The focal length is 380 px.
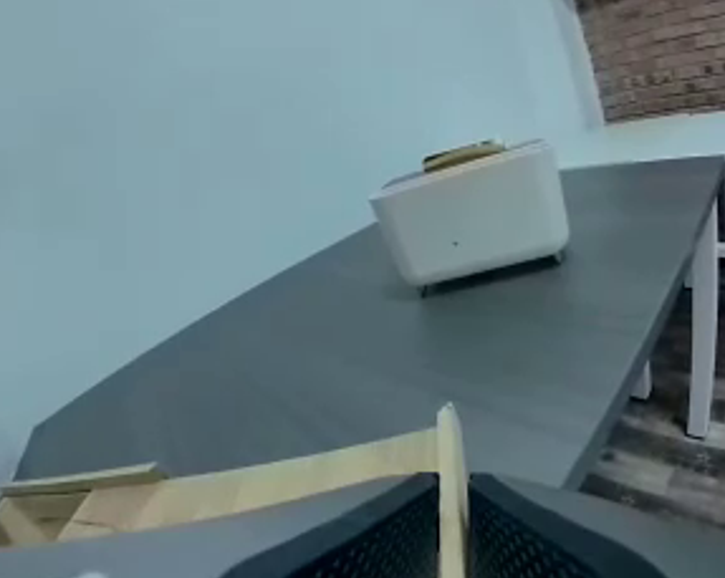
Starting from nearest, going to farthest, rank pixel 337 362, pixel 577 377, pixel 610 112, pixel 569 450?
1. pixel 569 450
2. pixel 577 377
3. pixel 337 362
4. pixel 610 112

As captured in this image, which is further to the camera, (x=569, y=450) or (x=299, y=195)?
(x=299, y=195)

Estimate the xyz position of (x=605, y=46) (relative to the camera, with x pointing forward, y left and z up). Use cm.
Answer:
(125.9, -97.0, 107.2)

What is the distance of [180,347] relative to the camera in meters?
0.682

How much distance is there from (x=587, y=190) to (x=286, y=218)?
0.651m

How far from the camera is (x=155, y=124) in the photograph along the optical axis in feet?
2.432

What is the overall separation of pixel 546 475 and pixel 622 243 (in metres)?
0.311

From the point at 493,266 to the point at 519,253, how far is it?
32 millimetres

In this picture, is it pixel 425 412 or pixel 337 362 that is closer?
pixel 425 412

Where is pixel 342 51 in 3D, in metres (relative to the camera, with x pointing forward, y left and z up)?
(0.945, 0.077, 0.625)

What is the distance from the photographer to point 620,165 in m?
0.660

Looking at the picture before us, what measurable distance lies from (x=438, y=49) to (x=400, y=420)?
1.232 m

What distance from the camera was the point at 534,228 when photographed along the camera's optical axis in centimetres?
36.9

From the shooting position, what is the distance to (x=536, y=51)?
1325mm

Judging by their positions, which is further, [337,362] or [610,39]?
[610,39]

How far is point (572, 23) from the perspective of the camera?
4.193 ft

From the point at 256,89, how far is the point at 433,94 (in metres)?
0.552

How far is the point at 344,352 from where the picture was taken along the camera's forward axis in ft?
1.317

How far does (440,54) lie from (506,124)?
379 millimetres

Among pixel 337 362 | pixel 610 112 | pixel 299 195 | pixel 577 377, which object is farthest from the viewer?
pixel 610 112

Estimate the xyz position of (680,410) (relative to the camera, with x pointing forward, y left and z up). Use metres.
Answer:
(0.820, -0.902, -0.357)

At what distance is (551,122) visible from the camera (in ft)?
4.620

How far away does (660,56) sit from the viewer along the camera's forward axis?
1.094 meters
